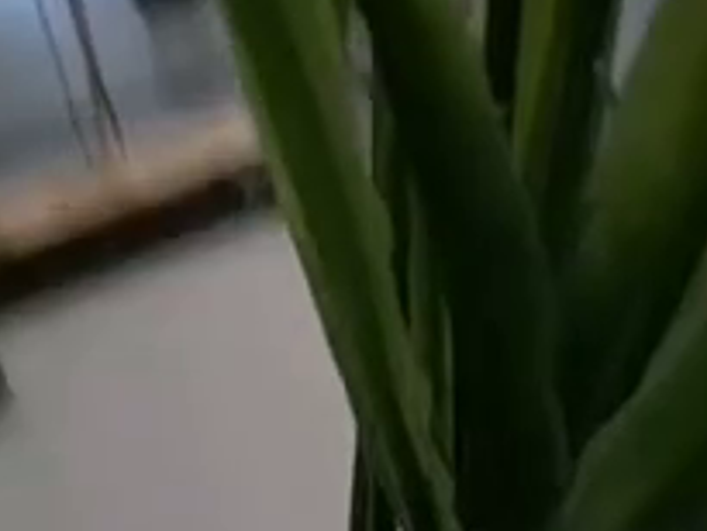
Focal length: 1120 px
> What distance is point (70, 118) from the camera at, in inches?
117.6 in.
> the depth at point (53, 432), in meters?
I'd estimate 0.724 m.
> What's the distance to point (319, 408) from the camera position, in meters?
Roughly 0.723 m from the viewpoint.
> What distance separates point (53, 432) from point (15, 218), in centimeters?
approx 26.6 cm
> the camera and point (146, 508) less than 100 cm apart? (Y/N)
Y
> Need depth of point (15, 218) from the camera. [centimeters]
About 93.1 cm.
